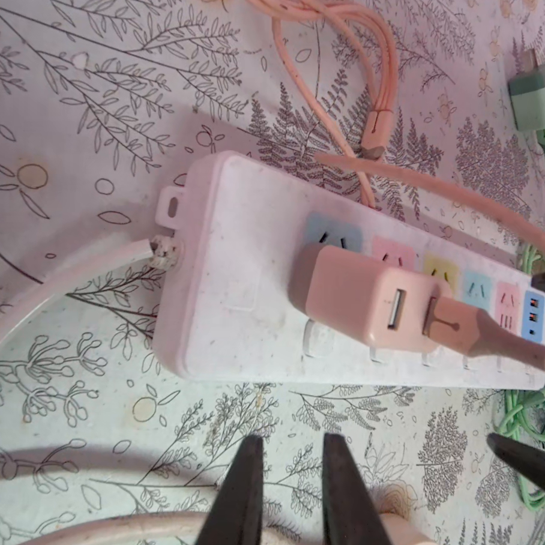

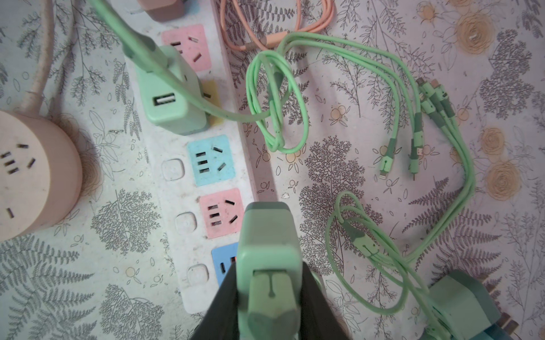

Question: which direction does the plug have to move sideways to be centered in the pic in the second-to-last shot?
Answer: left

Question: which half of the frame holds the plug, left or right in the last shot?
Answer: left

